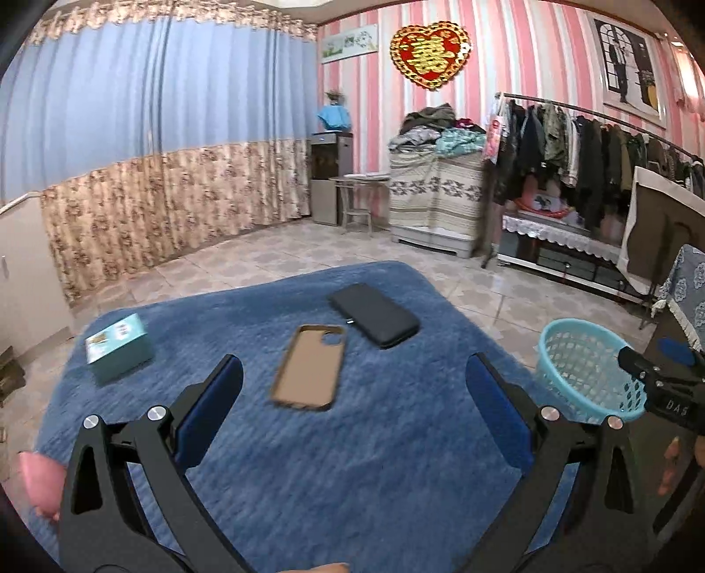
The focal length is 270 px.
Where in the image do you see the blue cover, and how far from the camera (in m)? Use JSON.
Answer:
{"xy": [353, 463], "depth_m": 0.218}

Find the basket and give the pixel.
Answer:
(586, 370)

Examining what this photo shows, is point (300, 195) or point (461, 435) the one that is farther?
point (300, 195)

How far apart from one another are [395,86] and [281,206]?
1.794 metres

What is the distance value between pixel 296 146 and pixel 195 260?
1.661 metres

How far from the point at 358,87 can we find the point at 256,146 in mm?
1291

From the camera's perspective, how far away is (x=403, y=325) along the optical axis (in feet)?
1.311

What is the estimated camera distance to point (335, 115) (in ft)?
8.334

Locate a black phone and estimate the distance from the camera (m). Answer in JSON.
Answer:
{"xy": [373, 321], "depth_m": 0.409}

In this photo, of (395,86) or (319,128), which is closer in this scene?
(395,86)

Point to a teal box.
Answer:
(117,348)

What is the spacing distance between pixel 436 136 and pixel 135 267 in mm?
2690

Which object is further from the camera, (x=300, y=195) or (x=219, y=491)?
(x=300, y=195)

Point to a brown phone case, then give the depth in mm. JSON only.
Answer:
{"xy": [309, 366], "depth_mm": 338}

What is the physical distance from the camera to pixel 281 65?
2205mm

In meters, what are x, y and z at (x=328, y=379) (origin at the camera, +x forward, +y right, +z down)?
(0.316, -0.028, 0.121)

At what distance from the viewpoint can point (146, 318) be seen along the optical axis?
40.6 cm

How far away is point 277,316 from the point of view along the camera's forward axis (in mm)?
436

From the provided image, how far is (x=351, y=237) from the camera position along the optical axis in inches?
100.05

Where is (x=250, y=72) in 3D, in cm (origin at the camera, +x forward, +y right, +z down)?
(199.7, -101.3, -207.7)

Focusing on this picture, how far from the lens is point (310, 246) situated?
2.315 m

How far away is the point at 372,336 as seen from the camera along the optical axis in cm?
38.3
